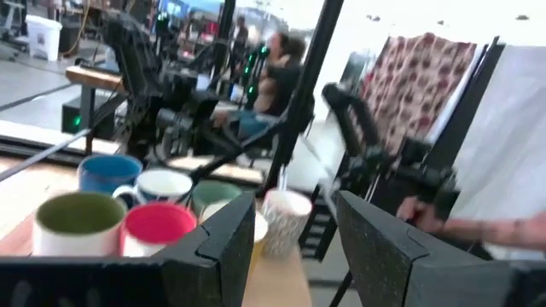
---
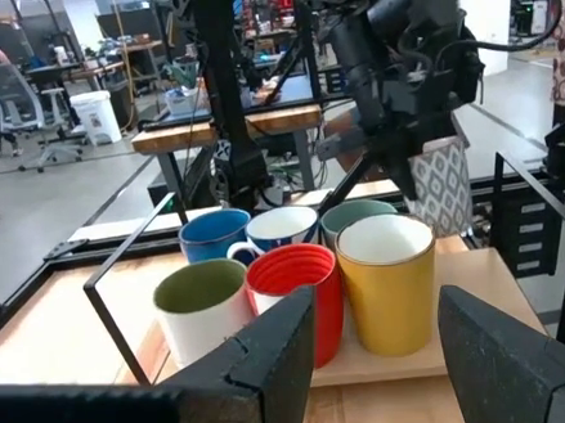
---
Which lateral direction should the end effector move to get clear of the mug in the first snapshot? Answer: right
